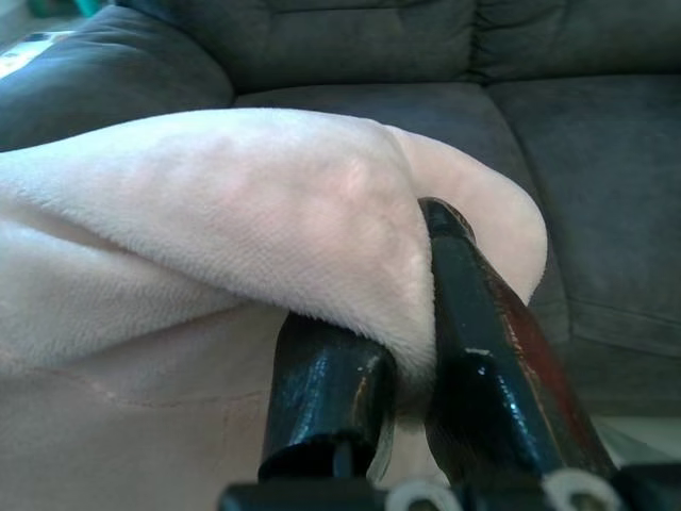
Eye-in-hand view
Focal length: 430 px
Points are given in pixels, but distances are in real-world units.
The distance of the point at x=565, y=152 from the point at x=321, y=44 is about 46.9 cm.
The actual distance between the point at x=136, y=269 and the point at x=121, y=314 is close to 0.9 cm.
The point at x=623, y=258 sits 49.9 cm from the camera.
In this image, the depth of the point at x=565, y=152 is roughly 61.8 cm.
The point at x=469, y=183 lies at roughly 10.9 cm from the camera.
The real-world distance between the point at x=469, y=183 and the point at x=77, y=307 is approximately 9.0 cm.
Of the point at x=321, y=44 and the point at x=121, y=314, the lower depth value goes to the point at x=121, y=314.
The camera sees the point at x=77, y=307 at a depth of 7.1 cm.
